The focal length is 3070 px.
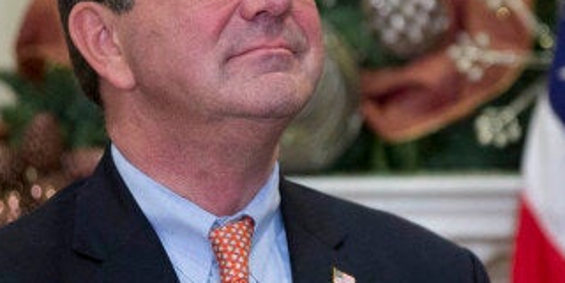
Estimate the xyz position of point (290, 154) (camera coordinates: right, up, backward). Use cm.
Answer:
(2, -3, -683)

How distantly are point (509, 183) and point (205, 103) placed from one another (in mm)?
3367

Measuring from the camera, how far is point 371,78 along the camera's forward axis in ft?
22.9

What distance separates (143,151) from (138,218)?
153 millimetres

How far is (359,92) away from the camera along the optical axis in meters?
6.86

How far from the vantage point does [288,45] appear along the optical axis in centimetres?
356

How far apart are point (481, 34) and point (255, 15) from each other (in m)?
3.47

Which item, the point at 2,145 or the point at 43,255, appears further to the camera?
the point at 2,145

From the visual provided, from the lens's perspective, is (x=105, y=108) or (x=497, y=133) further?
(x=497, y=133)

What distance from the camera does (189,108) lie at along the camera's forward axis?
11.8ft

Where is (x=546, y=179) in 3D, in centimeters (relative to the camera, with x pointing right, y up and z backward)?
(57, -8, -656)

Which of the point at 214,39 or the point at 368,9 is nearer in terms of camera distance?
the point at 214,39

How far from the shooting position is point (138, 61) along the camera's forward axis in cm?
367

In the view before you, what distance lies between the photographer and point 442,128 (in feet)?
23.3

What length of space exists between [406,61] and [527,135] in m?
0.35

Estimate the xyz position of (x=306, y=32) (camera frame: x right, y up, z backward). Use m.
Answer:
(0.03, 0.13, -3.62)

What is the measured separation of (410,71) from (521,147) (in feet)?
1.13

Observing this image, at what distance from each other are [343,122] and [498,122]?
0.39 meters

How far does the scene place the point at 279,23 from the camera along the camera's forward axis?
11.7 feet

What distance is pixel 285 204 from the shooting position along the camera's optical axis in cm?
380

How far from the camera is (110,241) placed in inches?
139
